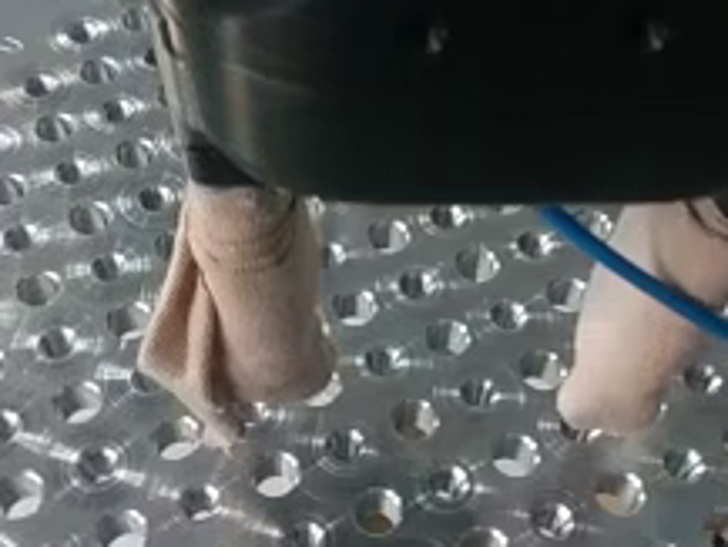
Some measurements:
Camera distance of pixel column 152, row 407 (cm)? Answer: approx. 19.0 cm
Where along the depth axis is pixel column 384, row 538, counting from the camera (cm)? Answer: approx. 17.6 cm
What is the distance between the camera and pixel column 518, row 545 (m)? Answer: approx. 0.176 m
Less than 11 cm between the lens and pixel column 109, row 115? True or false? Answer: false
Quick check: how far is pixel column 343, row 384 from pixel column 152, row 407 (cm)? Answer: approx. 3.6 cm
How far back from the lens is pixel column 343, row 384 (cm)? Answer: approx. 19.5 cm
